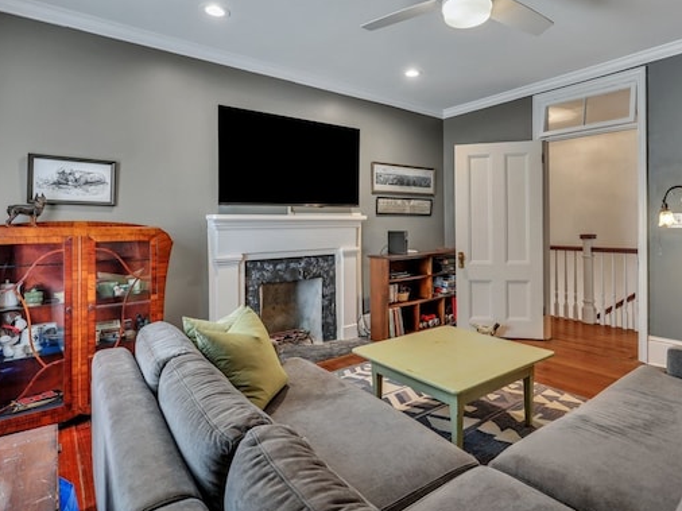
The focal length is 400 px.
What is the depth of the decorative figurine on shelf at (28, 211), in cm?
241.6
